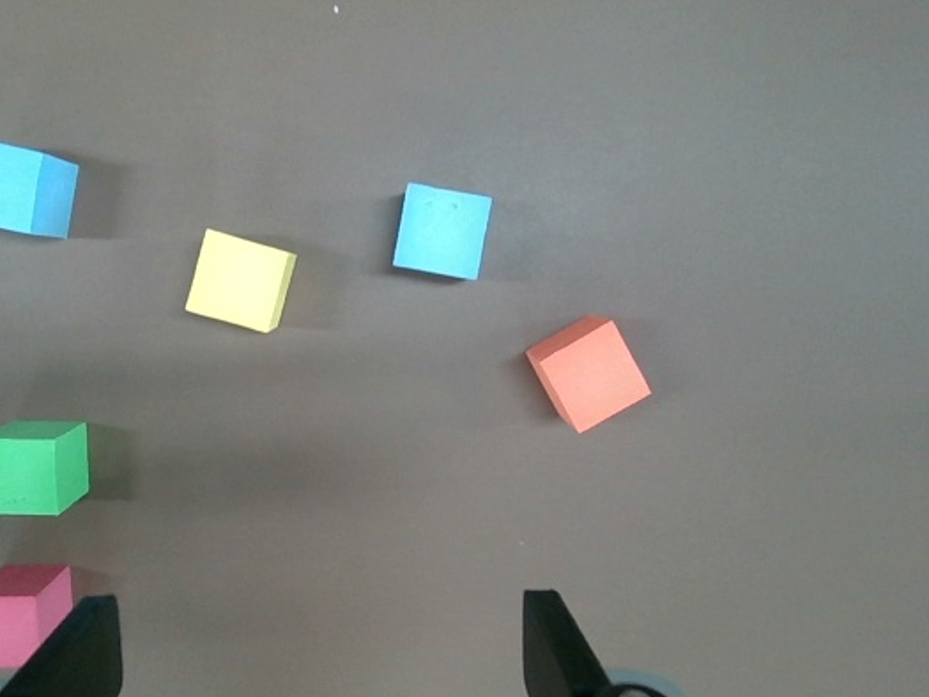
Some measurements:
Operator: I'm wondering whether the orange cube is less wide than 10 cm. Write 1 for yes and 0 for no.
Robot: 1
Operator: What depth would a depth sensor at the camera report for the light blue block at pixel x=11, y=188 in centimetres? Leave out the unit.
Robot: 48
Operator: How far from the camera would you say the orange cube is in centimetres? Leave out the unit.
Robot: 50
